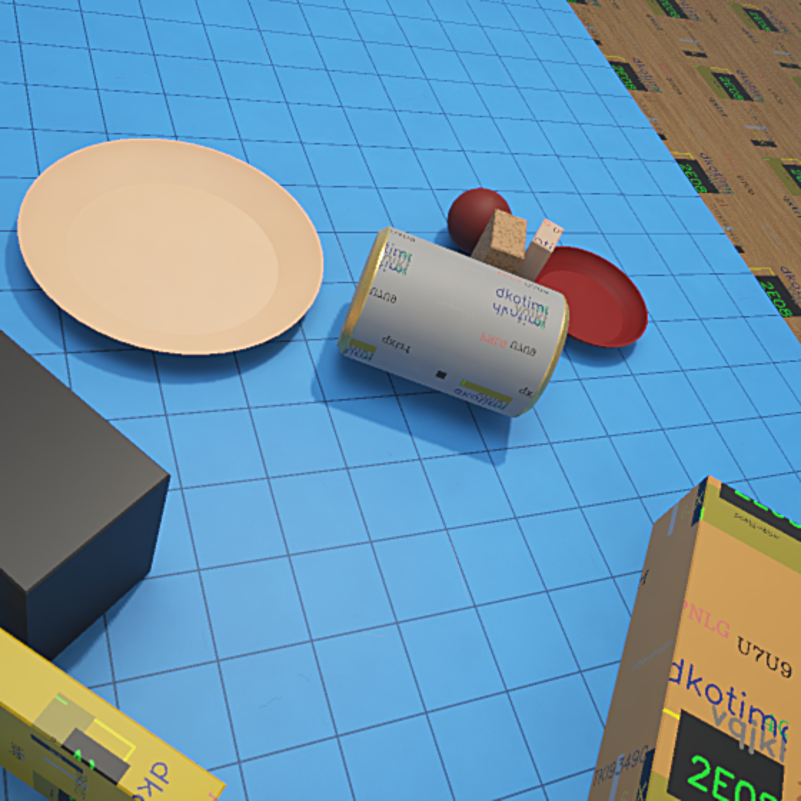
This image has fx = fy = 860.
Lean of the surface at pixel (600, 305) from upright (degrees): 90
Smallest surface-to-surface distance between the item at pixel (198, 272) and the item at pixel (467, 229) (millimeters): 93
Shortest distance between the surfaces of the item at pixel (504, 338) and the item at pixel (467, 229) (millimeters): 58
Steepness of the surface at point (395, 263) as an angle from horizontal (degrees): 16
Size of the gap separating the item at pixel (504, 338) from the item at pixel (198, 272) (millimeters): 19
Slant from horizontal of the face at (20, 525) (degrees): 0
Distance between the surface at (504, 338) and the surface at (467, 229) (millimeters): 129
